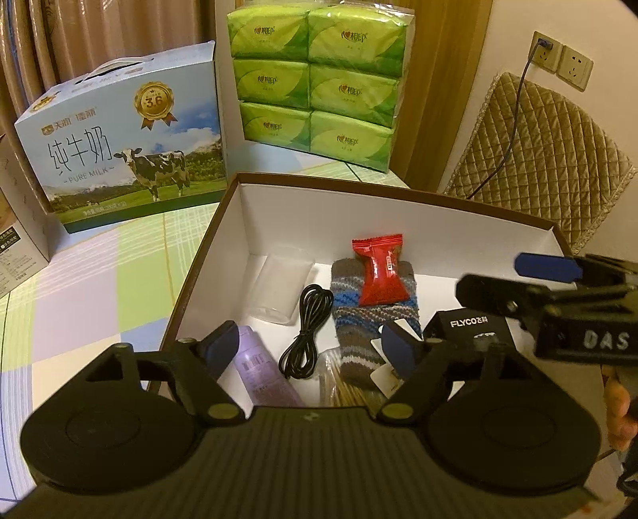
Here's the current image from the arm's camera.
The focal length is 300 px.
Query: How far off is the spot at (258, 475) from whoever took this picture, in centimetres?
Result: 4.2
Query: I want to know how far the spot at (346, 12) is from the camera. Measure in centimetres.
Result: 28.1
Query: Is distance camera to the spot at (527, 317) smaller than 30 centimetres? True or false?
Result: True.
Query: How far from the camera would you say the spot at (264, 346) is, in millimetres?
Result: 271
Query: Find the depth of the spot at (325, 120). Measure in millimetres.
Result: 421
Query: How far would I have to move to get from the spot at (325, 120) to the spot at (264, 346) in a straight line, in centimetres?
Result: 33.3
